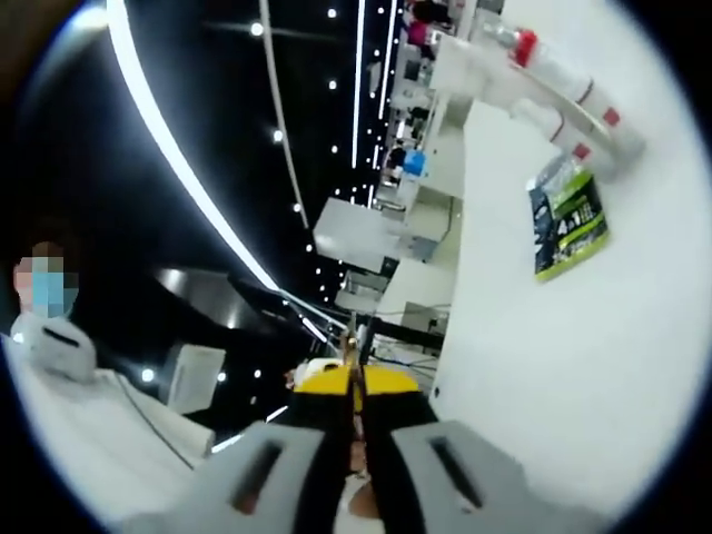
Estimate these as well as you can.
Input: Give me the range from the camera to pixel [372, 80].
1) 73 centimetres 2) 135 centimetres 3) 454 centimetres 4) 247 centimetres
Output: 3) 454 centimetres
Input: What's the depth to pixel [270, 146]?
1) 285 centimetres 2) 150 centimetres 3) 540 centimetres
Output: 1) 285 centimetres
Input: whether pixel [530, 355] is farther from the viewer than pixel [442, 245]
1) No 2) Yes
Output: 1) No
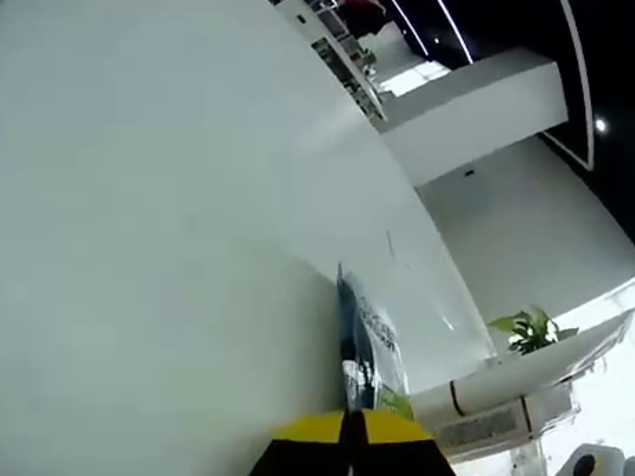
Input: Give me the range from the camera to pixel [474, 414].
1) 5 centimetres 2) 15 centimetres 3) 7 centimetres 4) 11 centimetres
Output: 2) 15 centimetres
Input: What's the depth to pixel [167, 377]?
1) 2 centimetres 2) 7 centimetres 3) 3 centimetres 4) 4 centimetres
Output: 2) 7 centimetres
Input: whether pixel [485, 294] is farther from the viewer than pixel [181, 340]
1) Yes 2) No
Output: 1) Yes
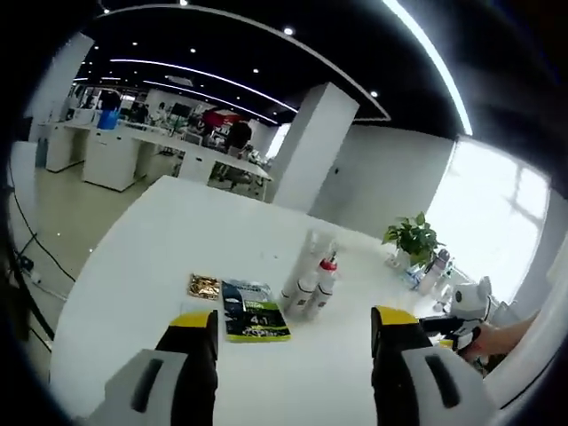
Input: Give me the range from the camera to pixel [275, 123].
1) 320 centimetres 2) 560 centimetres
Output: 2) 560 centimetres
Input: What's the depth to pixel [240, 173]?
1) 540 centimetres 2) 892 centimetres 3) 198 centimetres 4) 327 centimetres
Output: 4) 327 centimetres
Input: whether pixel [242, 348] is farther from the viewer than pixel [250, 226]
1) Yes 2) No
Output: 2) No
